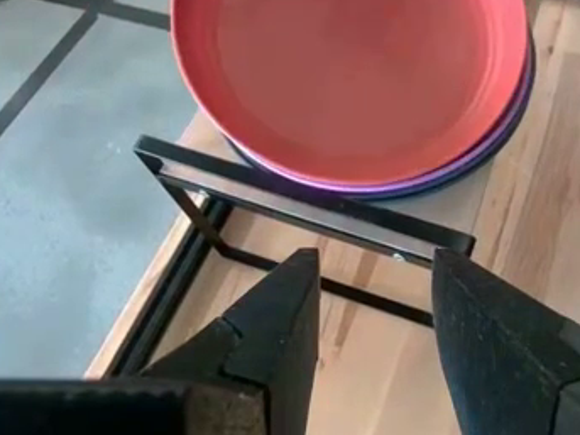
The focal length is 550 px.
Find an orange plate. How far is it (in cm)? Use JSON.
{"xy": [350, 39], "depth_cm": 34.5}
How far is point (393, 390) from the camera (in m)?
0.405
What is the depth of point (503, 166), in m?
0.496
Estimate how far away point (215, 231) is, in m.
0.459
